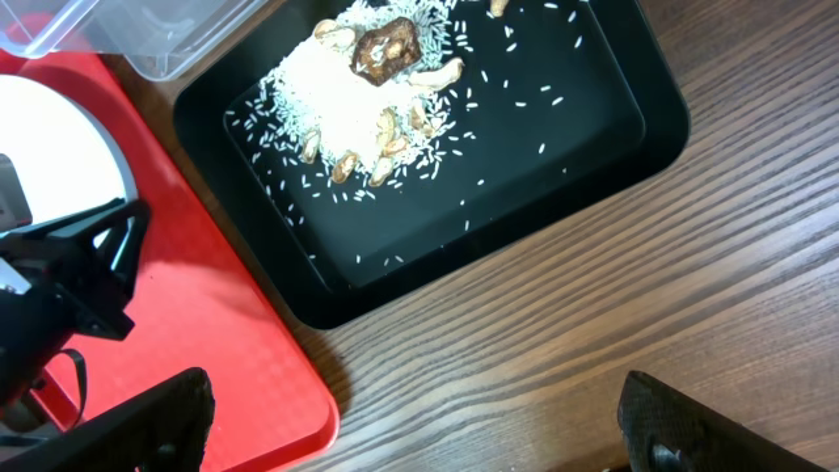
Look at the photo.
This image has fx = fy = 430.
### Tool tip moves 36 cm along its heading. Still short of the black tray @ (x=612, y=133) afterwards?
Nope

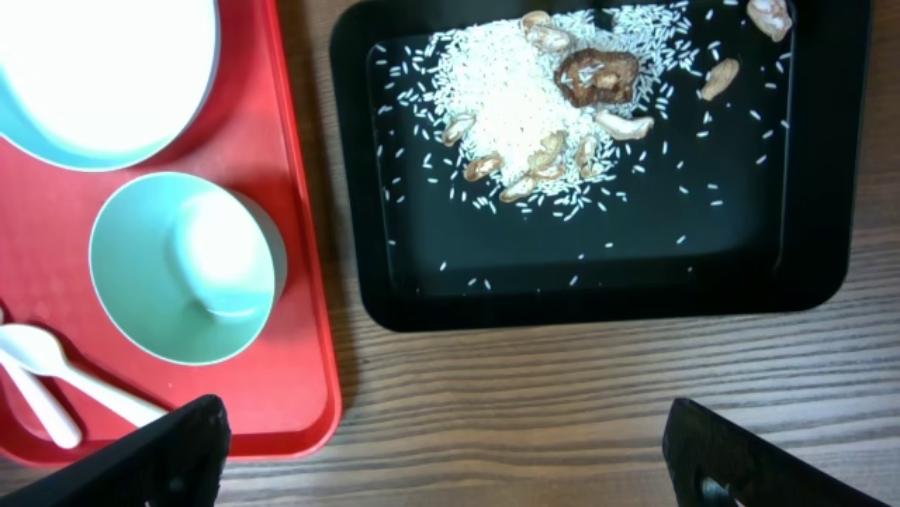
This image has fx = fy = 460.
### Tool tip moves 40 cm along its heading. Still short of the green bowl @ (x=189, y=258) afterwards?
Nope

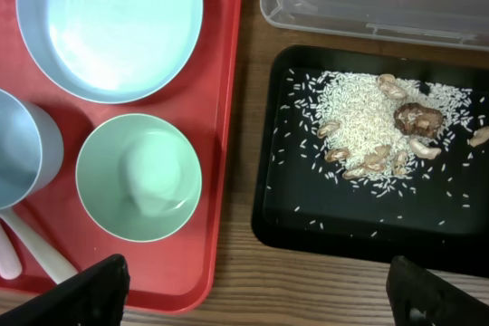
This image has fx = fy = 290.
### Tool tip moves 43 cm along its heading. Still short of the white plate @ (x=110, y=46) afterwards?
Nope

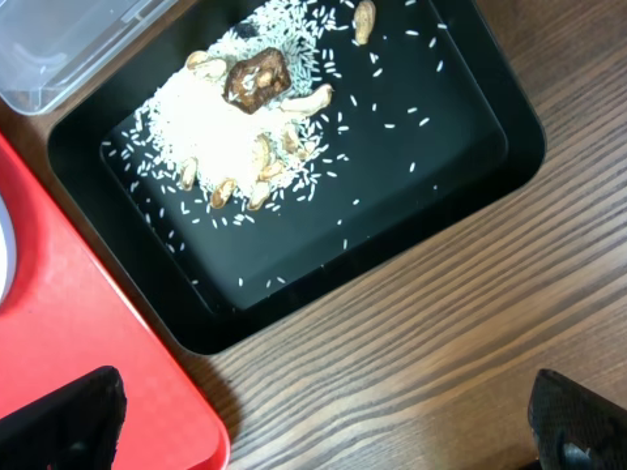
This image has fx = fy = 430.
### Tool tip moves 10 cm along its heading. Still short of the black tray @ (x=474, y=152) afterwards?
Yep

